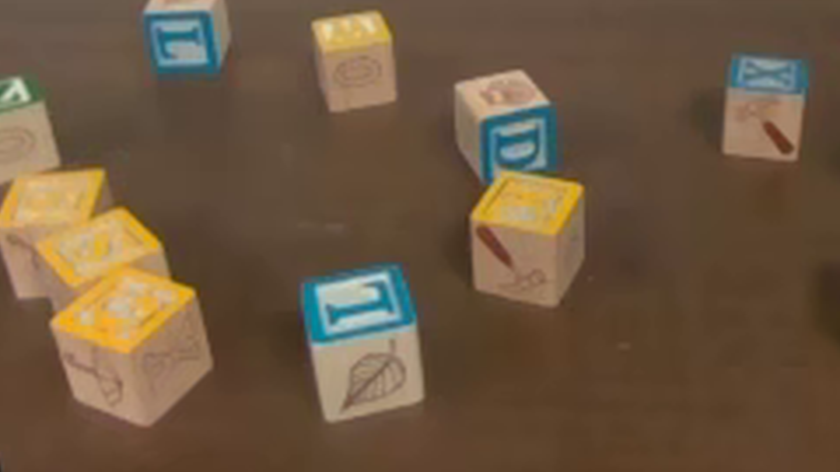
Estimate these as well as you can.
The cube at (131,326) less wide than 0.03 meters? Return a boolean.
false
